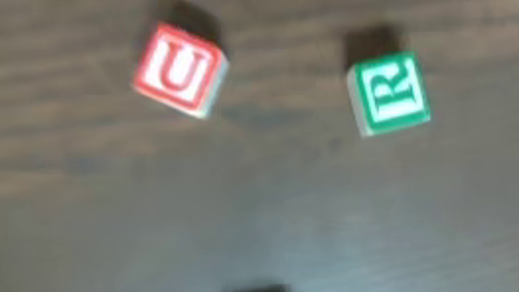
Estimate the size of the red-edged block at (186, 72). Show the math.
Actual span ≈ 3.4 cm
Opposite edges: (144, 55), (218, 86)
Apparent span = √((218 - 144)² + (86 - 55)²) = 80 px
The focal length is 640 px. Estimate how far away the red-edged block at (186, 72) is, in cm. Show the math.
Distance from the camera = focal length × actual span / apparent span = 640 × 3.4 / 80 = 27.2 cm
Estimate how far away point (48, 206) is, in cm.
30.7
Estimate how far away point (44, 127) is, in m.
0.304
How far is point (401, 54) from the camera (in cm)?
30.4
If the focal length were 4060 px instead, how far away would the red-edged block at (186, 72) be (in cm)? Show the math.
Distance from the camera = focal length × actual span / apparent span = 4060 × 3.4 / 80 = 172.6 cm
